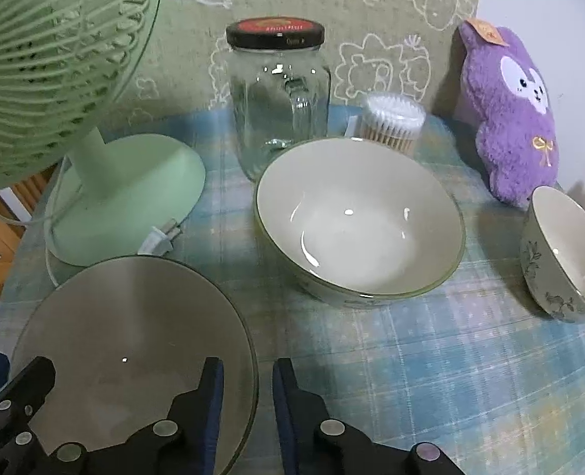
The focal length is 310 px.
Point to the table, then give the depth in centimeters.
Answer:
[477, 373], 17.9 centimeters

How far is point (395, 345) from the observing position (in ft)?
0.629

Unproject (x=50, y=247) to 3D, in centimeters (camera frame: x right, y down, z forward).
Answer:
(-21.4, 0.0, 21.9)

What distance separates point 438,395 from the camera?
170mm

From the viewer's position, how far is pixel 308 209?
0.681ft

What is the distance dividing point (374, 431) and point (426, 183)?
0.159 m

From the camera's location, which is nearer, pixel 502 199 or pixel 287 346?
pixel 287 346

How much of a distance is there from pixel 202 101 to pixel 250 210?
0.175 m

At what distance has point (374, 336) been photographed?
19.6 centimetres

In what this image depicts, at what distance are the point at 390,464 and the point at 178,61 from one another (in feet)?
1.223

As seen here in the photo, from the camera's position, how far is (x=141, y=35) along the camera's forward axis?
0.118m

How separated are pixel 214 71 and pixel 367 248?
0.843ft

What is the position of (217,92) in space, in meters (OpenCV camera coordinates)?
(-0.081, -0.173, 0.333)

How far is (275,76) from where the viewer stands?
19.8cm

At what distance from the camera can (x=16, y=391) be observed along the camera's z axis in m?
0.079

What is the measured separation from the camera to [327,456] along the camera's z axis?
6.4 centimetres

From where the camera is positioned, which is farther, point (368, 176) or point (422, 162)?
point (422, 162)

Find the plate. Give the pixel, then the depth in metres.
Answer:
(132,341), 0.145 metres

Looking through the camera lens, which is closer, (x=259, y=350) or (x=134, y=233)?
(x=259, y=350)

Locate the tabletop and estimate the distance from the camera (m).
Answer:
(452, 373), 0.179 m

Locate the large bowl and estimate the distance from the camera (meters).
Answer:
(361, 217), 0.219 meters
